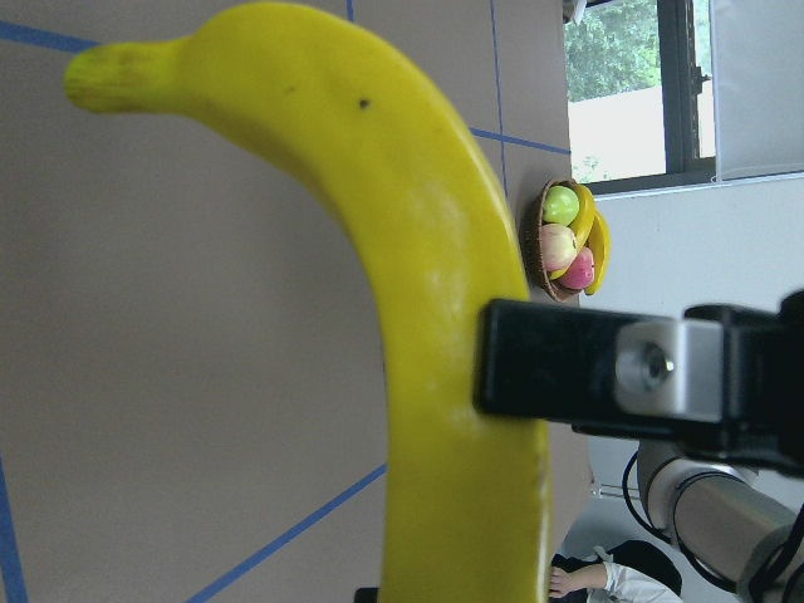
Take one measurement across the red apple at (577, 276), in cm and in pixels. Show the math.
Actual span ≈ 7.2 cm
Edge pixels: (569, 288), (592, 257)
Span in pixels = sqrt((592 - 569)^2 + (288 - 257)^2) = 39 px
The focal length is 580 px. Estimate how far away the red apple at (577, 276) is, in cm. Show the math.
Distance from the camera = focal length * actual span / span in pixels = 580 * 7.2 / 39 = 107.1 cm
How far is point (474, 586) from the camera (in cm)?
11.1
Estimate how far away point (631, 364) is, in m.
0.12
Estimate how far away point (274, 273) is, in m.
0.51
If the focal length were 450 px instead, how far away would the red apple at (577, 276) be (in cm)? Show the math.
Distance from the camera = focal length * actual span / span in pixels = 450 * 7.2 / 39 = 83.1 cm
